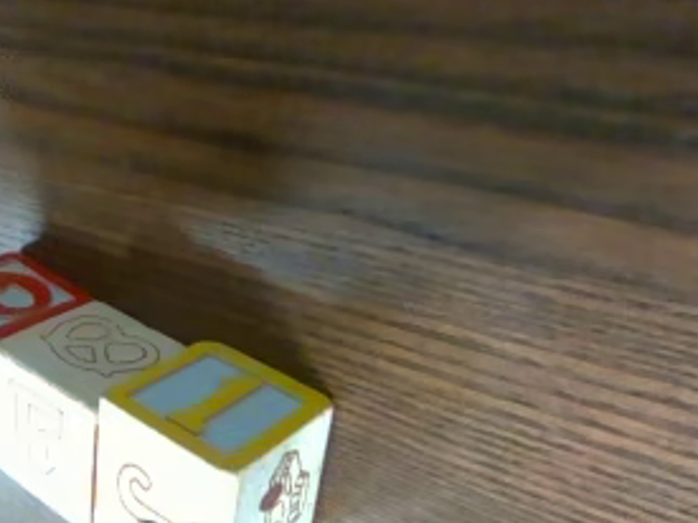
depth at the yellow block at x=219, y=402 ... 140 mm
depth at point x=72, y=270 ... 178 mm
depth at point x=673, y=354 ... 117 mm
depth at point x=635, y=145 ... 112 mm
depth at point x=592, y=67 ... 113 mm
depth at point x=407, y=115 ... 127 mm
